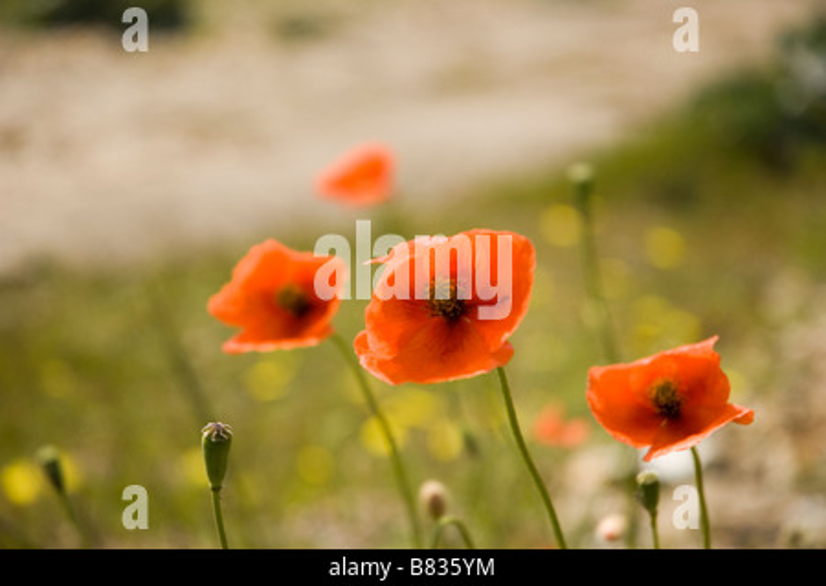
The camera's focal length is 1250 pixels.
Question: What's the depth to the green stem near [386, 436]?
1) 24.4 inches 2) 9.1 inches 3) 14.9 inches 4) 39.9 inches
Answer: 3) 14.9 inches

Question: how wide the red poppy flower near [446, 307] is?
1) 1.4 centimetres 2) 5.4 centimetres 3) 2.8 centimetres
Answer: 2) 5.4 centimetres

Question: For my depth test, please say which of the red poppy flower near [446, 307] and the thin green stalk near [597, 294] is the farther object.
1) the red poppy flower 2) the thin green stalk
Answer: 2) the thin green stalk

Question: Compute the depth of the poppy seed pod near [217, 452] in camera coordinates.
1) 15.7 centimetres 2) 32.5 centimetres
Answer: 2) 32.5 centimetres

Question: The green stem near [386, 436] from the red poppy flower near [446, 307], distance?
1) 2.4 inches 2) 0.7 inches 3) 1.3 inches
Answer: 1) 2.4 inches

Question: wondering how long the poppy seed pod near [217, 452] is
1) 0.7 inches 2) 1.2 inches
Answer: 1) 0.7 inches

